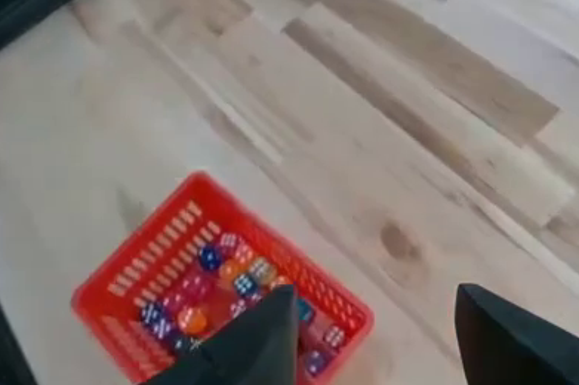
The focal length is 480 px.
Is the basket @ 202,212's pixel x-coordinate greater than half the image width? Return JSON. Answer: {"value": "no"}
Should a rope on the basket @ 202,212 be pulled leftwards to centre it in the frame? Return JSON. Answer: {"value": "no"}
